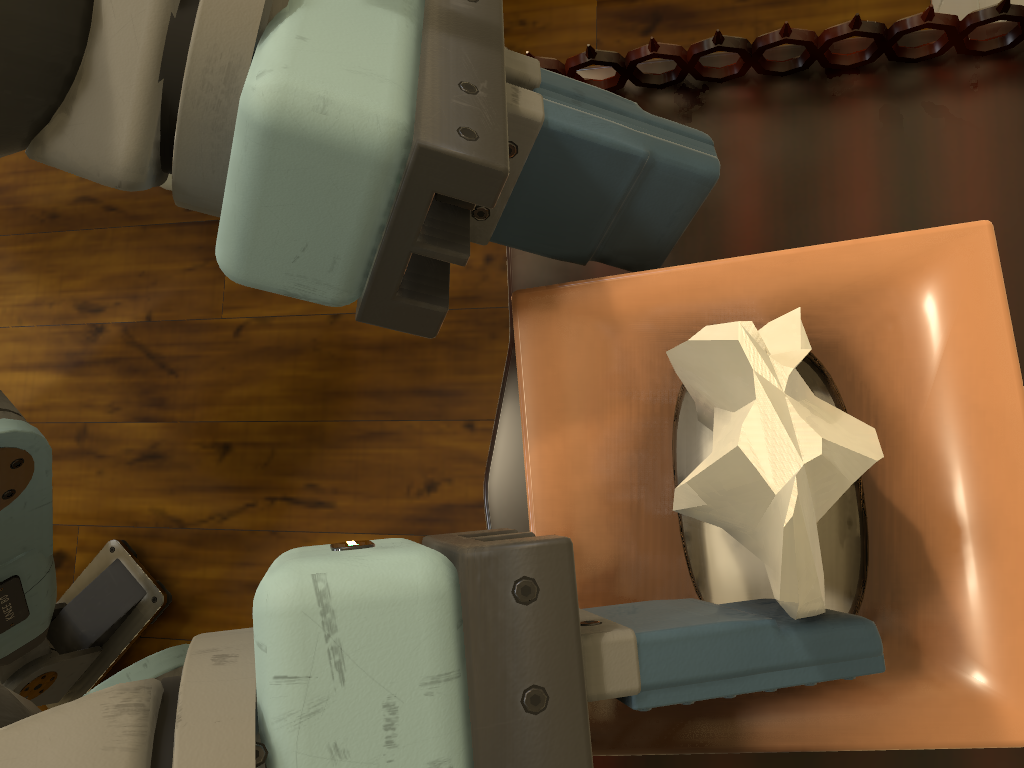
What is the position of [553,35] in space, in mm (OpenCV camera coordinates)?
(56, -473, 1192)

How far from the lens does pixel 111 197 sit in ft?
4.38

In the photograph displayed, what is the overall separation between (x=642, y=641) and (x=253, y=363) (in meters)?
1.14

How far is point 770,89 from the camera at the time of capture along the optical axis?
34.0cm

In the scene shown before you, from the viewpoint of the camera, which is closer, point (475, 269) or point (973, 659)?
point (973, 659)

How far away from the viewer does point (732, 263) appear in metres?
0.21

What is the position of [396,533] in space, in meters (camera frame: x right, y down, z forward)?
(-0.149, 0.193, 1.133)

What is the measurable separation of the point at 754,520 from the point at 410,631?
0.06 m

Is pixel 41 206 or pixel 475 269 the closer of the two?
pixel 475 269

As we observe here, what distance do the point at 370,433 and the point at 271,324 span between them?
0.723ft

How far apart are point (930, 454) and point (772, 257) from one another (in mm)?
58

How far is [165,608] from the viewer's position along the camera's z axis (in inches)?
47.04

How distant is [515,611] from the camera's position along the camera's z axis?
0.15m

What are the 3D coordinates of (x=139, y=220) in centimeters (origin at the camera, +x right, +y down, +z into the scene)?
(-55.8, -24.5, 131.5)

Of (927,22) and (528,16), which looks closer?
(927,22)

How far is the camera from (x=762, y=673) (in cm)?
16.3

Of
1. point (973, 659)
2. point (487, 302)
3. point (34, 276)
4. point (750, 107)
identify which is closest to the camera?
point (973, 659)

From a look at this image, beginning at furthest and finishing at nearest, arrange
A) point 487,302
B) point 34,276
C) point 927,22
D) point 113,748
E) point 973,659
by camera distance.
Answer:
point 34,276 > point 487,302 > point 927,22 > point 973,659 > point 113,748

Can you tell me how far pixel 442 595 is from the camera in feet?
0.47

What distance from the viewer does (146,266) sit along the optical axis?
1.30 metres

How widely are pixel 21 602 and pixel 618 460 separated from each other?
917 mm

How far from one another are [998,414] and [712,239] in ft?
0.52

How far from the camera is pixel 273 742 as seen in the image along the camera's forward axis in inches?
5.39
